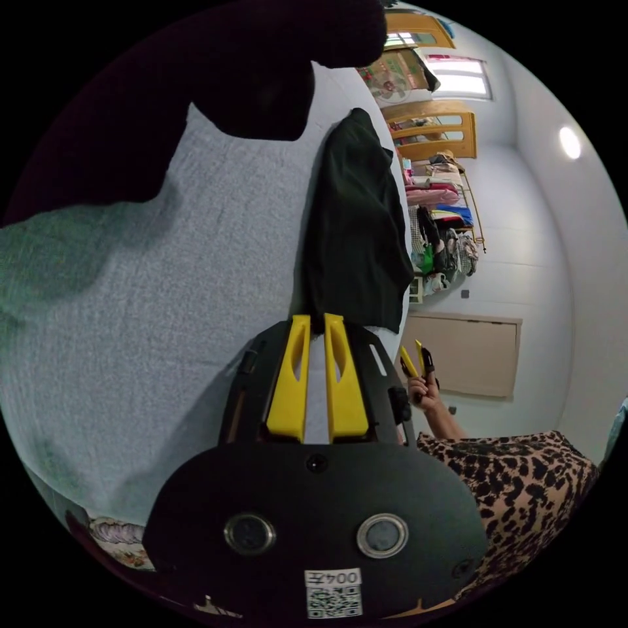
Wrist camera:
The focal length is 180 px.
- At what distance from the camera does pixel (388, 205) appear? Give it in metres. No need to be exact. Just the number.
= 0.4
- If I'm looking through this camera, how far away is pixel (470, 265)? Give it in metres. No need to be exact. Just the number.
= 1.8
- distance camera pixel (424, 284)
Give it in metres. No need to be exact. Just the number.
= 2.2
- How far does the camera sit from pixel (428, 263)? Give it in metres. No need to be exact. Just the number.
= 2.0
